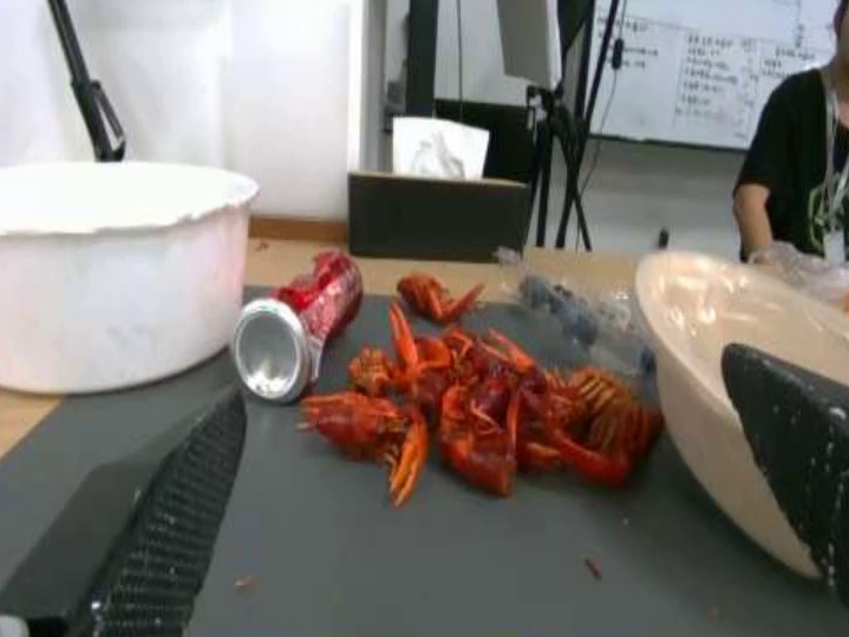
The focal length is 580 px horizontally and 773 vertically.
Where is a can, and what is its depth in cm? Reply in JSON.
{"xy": [285, 327], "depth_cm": 37.7}
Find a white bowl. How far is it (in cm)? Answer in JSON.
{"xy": [91, 278], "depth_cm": 35.1}
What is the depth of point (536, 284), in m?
0.568
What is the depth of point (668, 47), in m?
2.436
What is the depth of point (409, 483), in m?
0.316
